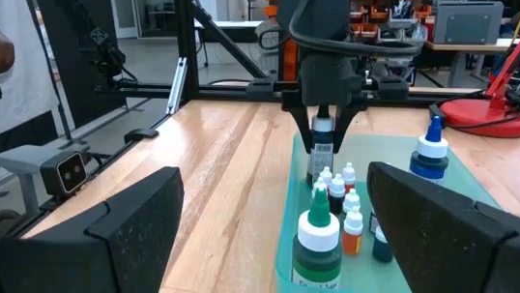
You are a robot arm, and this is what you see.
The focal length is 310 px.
Give the sideways, vertical and forward/back distances from the fingertips to the tray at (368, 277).
Looks like 100 millimetres to the right, 174 millimetres down and 117 millimetres forward.
How far laterally do the gripper fingers have to travel to be aligned with the small bottle at (354, 221)?
91 millimetres to the right, roughly.
What lateral offset separates the white cap at (352, 197) from the gripper's fingertips?
That's 99 millimetres to the right.
how far is the white cap at (352, 197) in front of gripper along the direction its pointing
178 millimetres from the fingertips.
How far above or below the gripper's pointing line does the small bottle at (354, 221) sit in the in-hand camera?
135 millimetres down relative to the gripper axis.
I need the approach-axis distance from the fingertips to the small bottle at (354, 221).
The small bottle at (354, 221): 144 millimetres.
